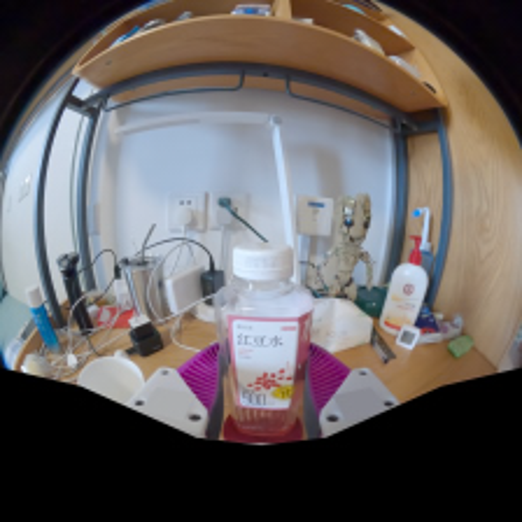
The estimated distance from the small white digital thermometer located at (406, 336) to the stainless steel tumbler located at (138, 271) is 47.6 centimeters.
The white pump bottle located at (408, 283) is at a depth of 28.7 centimeters.
